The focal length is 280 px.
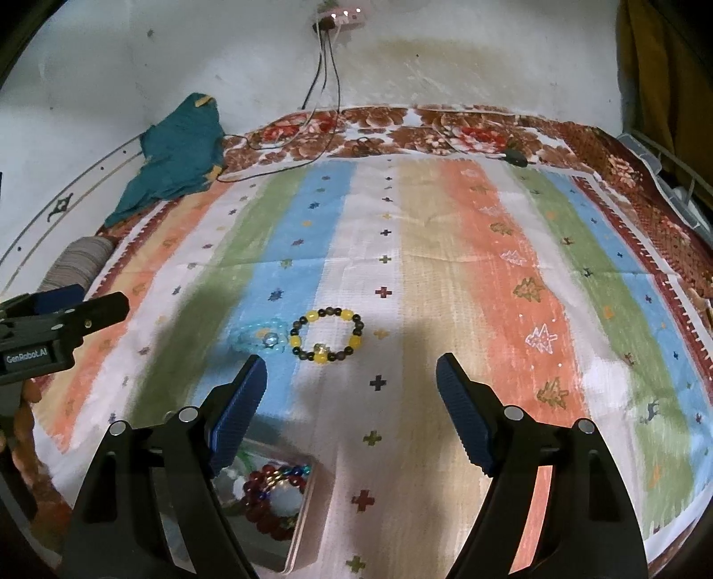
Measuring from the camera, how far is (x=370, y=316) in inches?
12.18

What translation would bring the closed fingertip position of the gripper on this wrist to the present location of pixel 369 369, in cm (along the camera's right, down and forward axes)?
(1.2, 4.2, 13.7)

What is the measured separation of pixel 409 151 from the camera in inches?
26.02

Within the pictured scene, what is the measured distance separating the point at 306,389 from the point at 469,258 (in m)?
0.267

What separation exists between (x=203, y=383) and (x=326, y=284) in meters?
0.198

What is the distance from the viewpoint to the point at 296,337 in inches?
11.91

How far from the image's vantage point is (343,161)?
653 millimetres

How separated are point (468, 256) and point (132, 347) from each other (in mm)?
516

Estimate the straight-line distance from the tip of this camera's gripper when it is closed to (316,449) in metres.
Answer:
0.141

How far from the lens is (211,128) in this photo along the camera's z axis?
832mm

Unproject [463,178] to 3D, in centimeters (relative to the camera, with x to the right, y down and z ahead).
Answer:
(23.3, -24.4, 52.9)

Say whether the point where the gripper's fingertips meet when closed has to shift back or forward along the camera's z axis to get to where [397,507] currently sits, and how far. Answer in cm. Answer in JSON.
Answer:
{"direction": "forward", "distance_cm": 3.5}

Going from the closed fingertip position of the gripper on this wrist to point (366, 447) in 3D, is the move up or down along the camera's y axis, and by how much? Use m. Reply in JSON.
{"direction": "down", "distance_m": 0.099}

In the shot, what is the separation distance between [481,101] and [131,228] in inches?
48.32

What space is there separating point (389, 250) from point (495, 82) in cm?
84.7

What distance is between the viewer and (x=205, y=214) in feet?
1.850

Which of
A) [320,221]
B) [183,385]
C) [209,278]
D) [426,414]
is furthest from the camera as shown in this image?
[320,221]

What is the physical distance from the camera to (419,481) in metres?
0.178

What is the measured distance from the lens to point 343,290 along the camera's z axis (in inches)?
13.48

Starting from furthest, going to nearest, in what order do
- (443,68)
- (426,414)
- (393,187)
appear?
(443,68)
(393,187)
(426,414)

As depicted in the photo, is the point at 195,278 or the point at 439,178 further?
the point at 439,178

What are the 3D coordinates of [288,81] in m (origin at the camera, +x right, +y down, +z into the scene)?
(-0.247, -0.768, 0.765)

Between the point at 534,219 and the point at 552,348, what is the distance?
0.277 m

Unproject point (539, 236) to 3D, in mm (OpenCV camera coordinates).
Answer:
(309, -92, 379)

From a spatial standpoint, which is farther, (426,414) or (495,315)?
(495,315)

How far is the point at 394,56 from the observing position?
663mm

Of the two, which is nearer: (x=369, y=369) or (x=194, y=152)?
(x=369, y=369)
